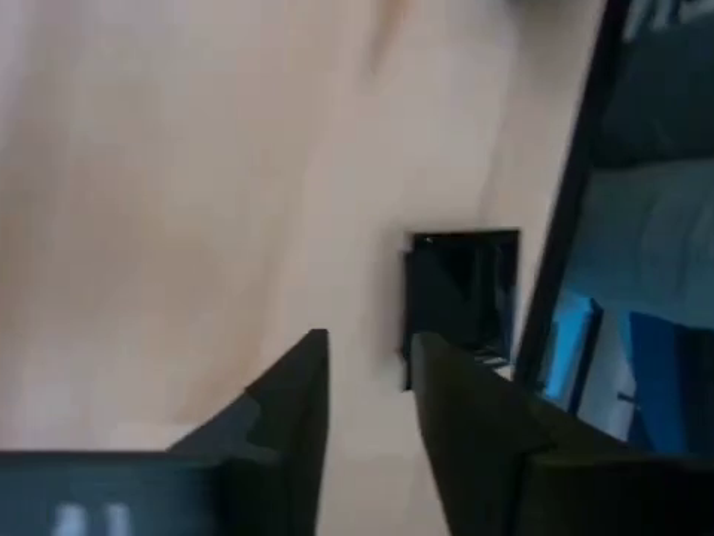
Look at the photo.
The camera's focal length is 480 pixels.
> Which is closer: the spot at x=394, y=302, the spot at x=506, y=395?
spot at x=506, y=395
> Hey, which is nearer the camera, the small square plate seen at x=461, y=291 or the spot at x=186, y=227?
spot at x=186, y=227
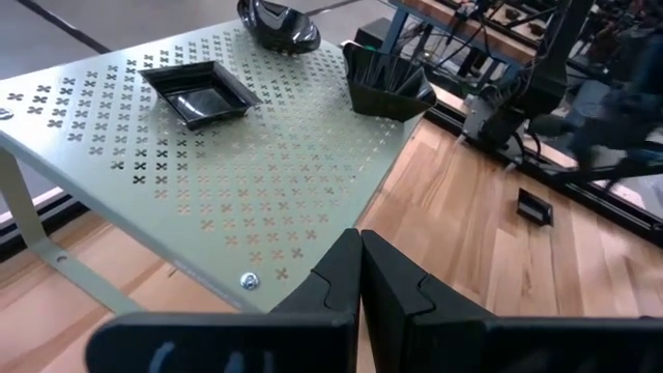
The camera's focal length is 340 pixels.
> Which is closer: the spot at x=392, y=294, the square plate seen at x=197, y=93?
spot at x=392, y=294
> Hey, which is nearer the camera, the spot at x=441, y=206 or the spot at x=452, y=120?
spot at x=441, y=206
